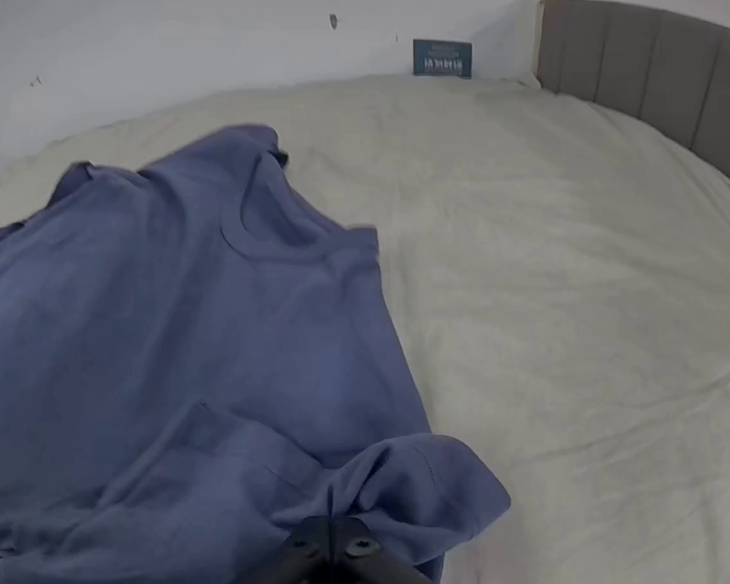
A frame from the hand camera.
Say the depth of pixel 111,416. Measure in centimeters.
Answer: 16.3cm
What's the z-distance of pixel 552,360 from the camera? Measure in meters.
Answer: 0.192m
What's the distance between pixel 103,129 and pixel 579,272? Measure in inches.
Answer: 46.0in
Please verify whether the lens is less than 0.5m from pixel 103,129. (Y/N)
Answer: N
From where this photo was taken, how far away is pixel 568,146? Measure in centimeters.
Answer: 44.0cm
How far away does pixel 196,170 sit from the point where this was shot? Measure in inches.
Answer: 13.6in
